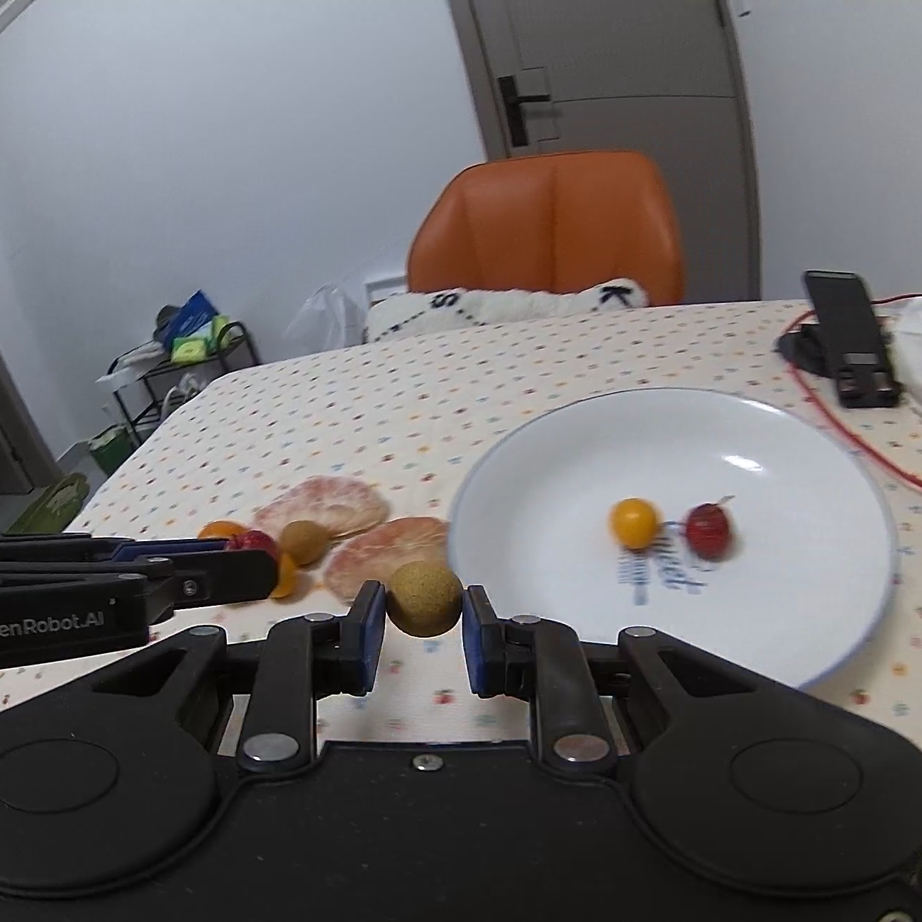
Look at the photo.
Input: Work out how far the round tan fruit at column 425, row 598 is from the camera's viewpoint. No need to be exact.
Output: Approx. 13 centimetres.
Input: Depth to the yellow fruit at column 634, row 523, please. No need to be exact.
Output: Approx. 23 centimetres.
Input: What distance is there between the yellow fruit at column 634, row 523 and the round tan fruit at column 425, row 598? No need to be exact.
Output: Approx. 14 centimetres.
